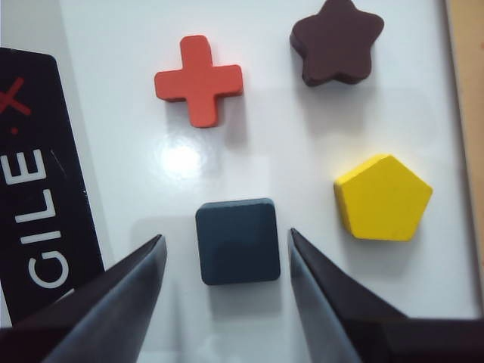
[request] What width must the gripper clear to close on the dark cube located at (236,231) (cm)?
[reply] about 3.4 cm
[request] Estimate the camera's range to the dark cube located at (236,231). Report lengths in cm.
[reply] about 14.8 cm
